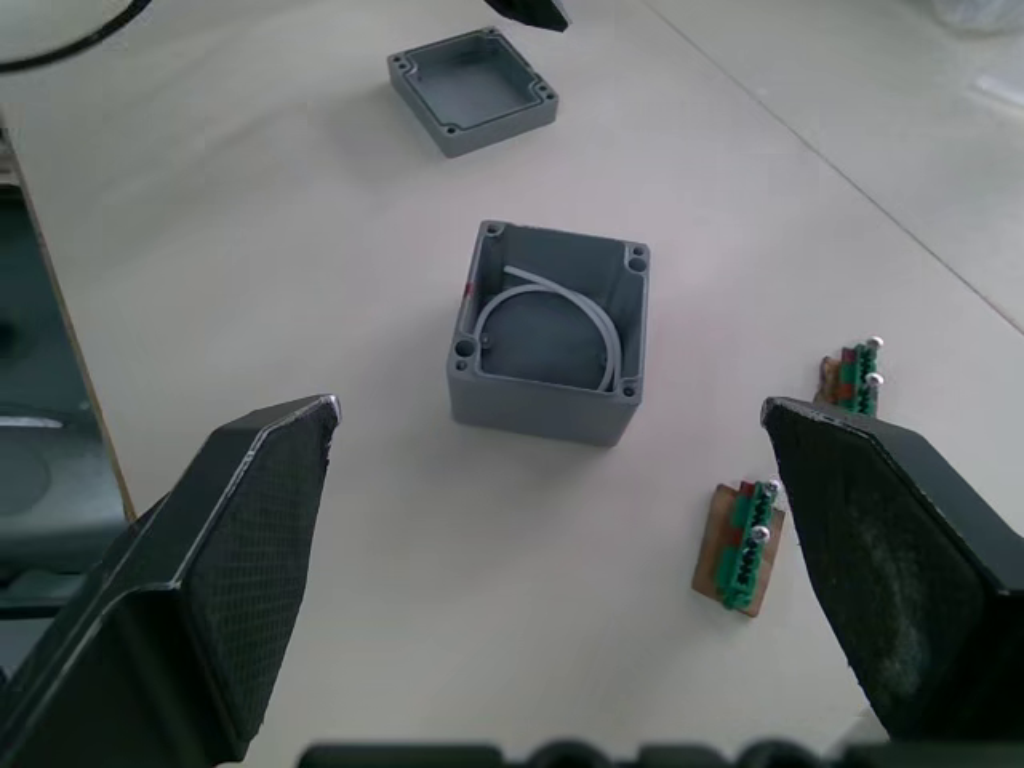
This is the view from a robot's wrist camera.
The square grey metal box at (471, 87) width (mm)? 71 mm
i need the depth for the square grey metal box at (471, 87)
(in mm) 360 mm
